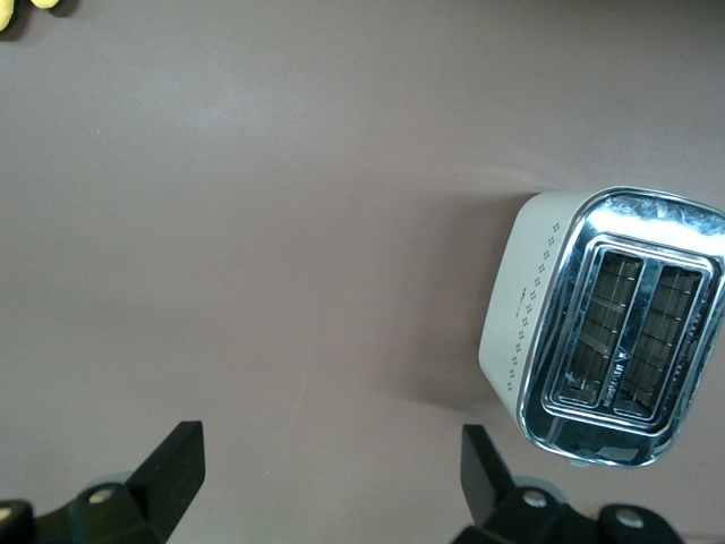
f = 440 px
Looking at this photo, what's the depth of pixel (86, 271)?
About 0.563 meters
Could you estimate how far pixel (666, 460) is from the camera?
About 0.587 meters
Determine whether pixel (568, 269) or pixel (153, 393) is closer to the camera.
Pixel (568, 269)
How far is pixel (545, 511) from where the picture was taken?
About 0.099 meters
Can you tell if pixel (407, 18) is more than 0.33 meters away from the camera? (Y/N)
Y
